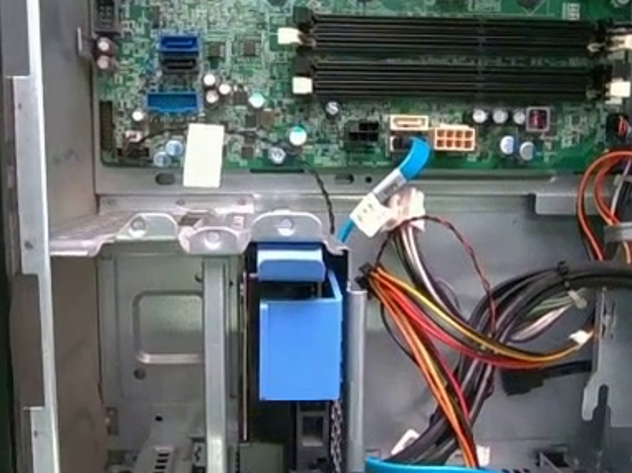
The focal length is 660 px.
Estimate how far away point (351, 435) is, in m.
0.18
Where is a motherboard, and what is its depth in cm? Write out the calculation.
Position in the image: (330, 2)
Endpoints: (95, 8), (629, 8)
Span in the image = 629 - 95 = 534 px
True span ≈ 24.0 cm
Depth = focal length * true span / span in the image = 660 * 24.0 / 534 = 29.7 cm
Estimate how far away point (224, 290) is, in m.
0.17
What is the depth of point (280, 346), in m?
0.17
